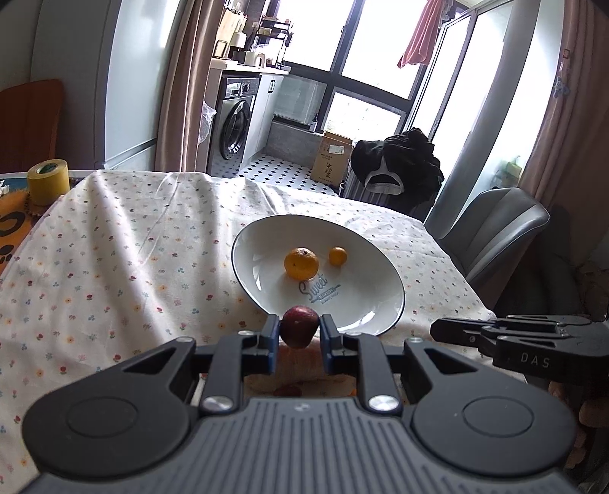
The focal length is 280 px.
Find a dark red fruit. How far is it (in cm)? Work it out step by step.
Pixel: (301, 321)
Endpoints: (290, 347), (306, 306)
Size in pixels = √((306 − 290)² + (347 − 306)²) = 44 px
Real size ≈ 2.3 cm
Depth = focal length × real size / size in pixels = 280 × 2.3 / 44 = 14.6 cm
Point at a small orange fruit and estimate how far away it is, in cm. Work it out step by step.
Pixel: (301, 263)
Endpoints: (284, 264), (318, 264)
Size in pixels = 318 − 284 = 34 px
Real size ≈ 4.1 cm
Depth = focal length × real size / size in pixels = 280 × 4.1 / 34 = 33.8 cm
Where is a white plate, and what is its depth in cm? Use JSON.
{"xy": [362, 294], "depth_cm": 35.3}
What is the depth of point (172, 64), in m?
0.86
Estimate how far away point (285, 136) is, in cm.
273.0
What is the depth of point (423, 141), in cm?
117.4
